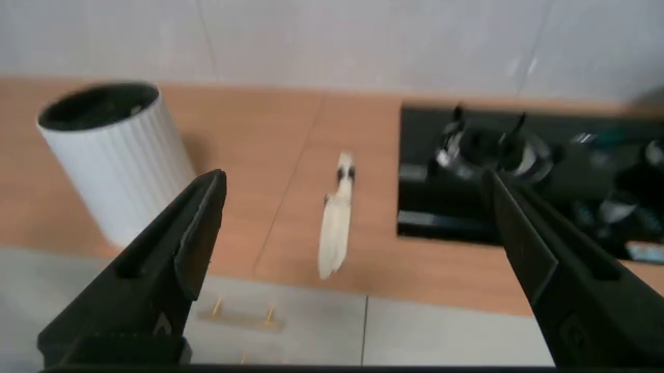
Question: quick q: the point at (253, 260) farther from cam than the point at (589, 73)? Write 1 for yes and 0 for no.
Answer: 0

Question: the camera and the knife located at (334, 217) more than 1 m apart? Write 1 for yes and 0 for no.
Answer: 0

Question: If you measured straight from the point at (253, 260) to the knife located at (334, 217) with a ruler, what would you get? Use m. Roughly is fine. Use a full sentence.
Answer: Taking depth into account, the point at (253, 260) and the knife located at (334, 217) are 0.13 m apart.

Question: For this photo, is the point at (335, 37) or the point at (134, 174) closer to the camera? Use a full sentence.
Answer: Out of the point at (335, 37) and the point at (134, 174), closest to the camera is the point at (134, 174).

